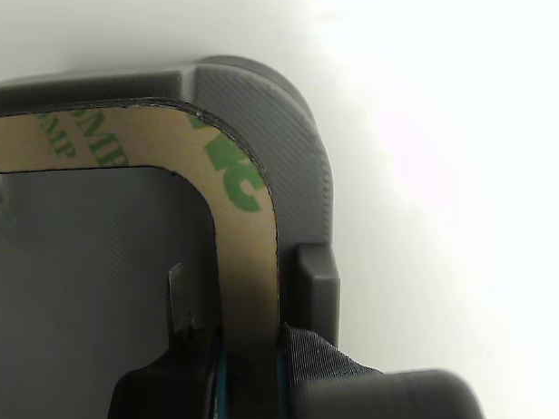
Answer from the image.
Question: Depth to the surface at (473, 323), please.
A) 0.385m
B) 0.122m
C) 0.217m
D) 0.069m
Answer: C) 0.217m

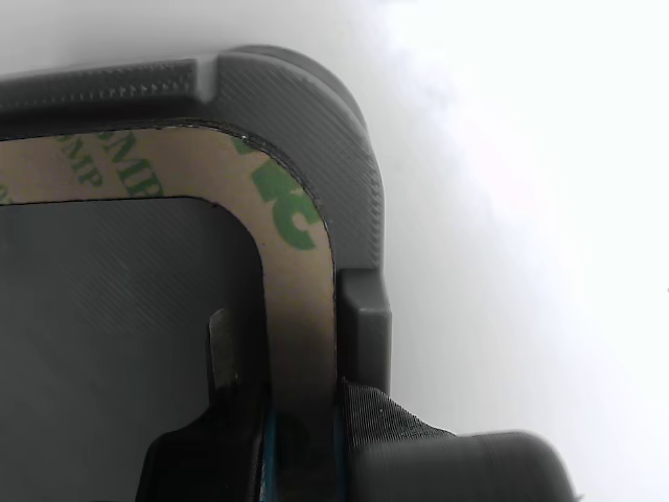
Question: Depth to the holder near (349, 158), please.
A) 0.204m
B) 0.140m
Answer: B) 0.140m

